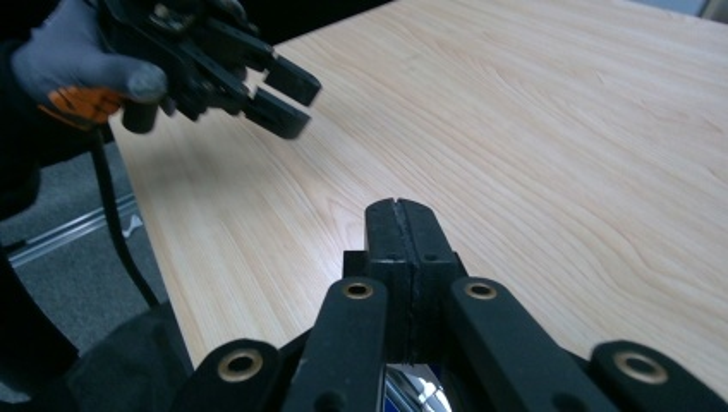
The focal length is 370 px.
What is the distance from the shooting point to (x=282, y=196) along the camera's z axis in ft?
0.97

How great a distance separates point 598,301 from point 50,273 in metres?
1.36

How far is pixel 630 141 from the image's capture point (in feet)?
0.97

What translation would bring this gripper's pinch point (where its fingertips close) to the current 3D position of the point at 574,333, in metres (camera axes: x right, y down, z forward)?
(0.106, 0.063, 0.089)

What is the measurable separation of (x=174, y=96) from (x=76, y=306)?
41.78 inches

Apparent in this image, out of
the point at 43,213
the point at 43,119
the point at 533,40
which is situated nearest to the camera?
the point at 43,119

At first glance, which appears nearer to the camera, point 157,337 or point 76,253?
point 157,337

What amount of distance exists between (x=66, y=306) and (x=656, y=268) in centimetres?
126.6

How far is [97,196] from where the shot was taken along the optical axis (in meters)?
1.29

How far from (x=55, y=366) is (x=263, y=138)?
32.7cm

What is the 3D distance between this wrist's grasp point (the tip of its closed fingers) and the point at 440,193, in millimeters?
176

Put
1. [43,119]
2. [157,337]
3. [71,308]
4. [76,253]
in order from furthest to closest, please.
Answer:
[76,253] → [71,308] → [157,337] → [43,119]

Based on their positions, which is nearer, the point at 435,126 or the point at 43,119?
the point at 43,119

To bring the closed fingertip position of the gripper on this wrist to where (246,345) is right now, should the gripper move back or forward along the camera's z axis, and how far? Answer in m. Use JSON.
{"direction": "back", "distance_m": 0.054}

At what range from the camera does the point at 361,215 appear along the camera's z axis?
0.28 metres

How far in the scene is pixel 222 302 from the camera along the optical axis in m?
0.24

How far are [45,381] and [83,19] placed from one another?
37.7 centimetres

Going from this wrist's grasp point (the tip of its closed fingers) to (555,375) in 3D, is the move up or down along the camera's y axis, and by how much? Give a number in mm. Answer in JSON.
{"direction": "down", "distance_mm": 16}

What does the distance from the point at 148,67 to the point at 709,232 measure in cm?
35.6

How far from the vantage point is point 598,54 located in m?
0.39

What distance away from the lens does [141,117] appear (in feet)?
0.92

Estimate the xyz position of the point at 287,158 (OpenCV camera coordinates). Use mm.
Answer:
(-66, -41, 327)

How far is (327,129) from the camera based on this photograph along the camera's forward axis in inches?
13.77

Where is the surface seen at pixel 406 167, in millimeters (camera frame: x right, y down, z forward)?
(35, -31, 304)

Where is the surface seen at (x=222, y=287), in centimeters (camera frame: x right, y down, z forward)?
(-9.3, 5.4, 24.6)

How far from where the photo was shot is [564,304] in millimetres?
213

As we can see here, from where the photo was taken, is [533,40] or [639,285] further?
[533,40]
